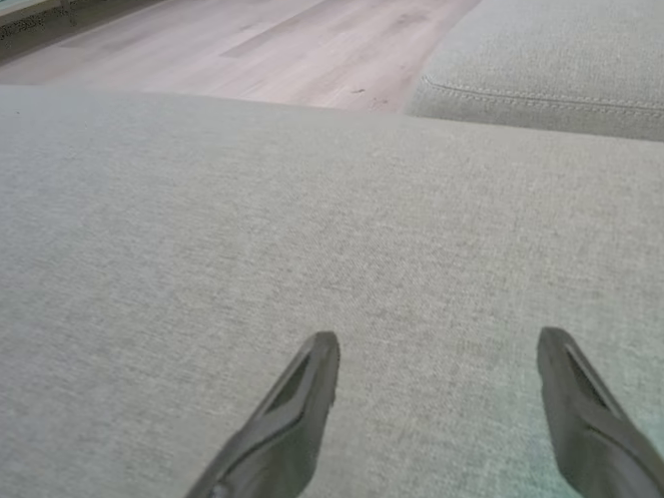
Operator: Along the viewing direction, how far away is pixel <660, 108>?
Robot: around 0.351m
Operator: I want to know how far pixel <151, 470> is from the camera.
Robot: around 0.124m
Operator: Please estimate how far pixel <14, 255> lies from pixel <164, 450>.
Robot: around 0.126m
